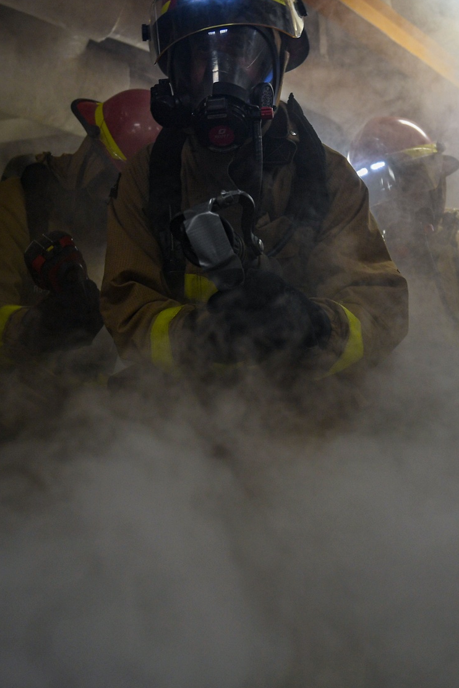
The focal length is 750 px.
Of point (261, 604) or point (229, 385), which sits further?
point (229, 385)

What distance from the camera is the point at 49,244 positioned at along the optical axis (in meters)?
2.00

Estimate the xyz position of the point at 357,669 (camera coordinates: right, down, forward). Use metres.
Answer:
(0.23, 0.59, 1.36)

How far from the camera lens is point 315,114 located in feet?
12.0

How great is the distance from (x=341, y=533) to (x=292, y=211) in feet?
2.78

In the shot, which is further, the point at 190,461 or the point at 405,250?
the point at 405,250

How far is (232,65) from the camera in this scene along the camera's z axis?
1.94m

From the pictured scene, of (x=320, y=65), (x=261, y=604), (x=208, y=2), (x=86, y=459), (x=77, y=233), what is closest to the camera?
(x=261, y=604)

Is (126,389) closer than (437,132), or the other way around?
(126,389)

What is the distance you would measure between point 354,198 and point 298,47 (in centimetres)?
58

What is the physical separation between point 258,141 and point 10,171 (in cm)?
108

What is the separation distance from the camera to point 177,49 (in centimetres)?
205

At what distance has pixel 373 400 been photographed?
6.08ft

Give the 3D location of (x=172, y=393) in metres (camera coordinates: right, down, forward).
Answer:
(-0.14, 0.12, 1.77)

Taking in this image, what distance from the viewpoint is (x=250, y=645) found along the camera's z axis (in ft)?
4.40

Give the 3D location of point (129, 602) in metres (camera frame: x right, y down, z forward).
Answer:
(-0.18, 0.47, 1.36)

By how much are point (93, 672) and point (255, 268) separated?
2.70ft

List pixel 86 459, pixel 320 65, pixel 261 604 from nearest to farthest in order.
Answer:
pixel 261 604 < pixel 86 459 < pixel 320 65

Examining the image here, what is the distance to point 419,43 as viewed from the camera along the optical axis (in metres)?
3.29

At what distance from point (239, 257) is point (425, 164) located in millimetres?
1828

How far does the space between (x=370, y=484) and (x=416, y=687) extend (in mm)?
451

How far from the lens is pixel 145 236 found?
1898mm

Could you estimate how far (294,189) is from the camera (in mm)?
1980
